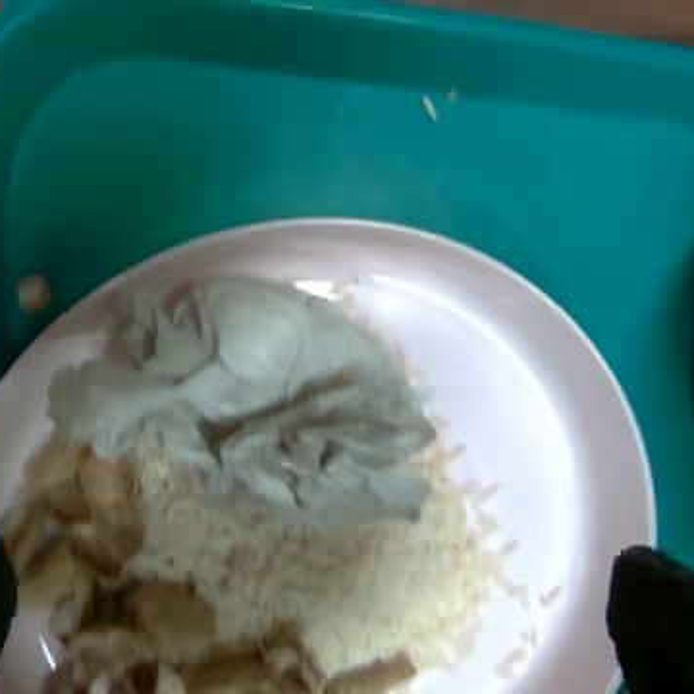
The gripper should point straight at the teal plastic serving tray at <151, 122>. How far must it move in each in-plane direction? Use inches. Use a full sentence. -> You point straight at the teal plastic serving tray at <151, 122> after moving 1.6 in to the left and 2.1 in up.
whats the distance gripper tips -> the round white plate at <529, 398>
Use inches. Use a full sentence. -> The round white plate at <529, 398> lies roughly 4.1 in from the fingertips.
